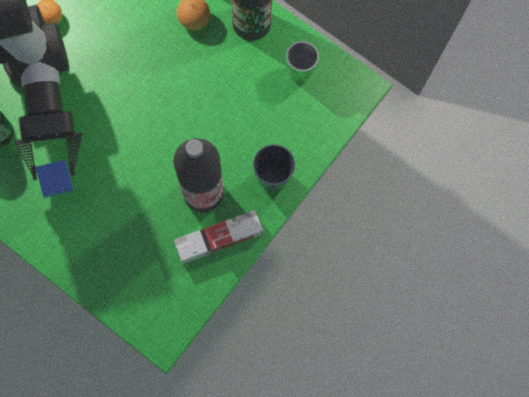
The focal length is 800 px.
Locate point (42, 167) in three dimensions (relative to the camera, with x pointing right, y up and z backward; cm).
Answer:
(-44.3, 6.2, -160.0)

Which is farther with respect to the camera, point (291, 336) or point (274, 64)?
point (291, 336)

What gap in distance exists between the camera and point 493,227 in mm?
2486

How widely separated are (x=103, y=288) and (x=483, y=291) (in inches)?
49.70

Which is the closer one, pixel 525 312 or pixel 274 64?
pixel 274 64

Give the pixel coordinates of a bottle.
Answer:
(199,174)

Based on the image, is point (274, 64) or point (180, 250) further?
point (274, 64)

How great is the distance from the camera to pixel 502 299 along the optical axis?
2430 millimetres

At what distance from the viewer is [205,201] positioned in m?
1.626

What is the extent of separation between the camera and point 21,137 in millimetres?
1615

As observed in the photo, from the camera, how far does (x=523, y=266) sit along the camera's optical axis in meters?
2.457

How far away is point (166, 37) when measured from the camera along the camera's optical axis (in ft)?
5.959

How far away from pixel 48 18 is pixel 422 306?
1362mm

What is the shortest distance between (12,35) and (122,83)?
356 millimetres

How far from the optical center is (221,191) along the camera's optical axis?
5.420ft

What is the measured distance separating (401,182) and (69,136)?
1208 mm

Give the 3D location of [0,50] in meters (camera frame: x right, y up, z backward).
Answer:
(-0.533, 0.298, -1.618)

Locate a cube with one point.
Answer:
(54, 179)

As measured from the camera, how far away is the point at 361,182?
2514mm
